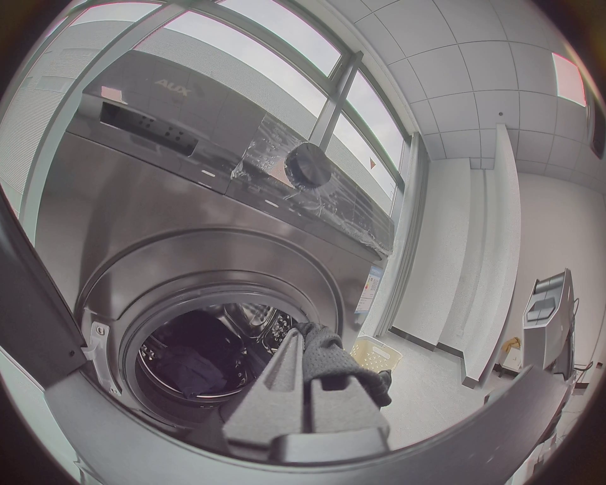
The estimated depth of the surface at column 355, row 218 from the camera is 265 millimeters.
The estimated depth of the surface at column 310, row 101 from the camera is 1043 millimeters.
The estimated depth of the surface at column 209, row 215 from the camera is 150 millimeters.
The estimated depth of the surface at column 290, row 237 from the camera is 208 millimeters.
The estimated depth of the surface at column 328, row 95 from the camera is 1087 millimeters.
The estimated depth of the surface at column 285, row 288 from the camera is 226 millimeters.
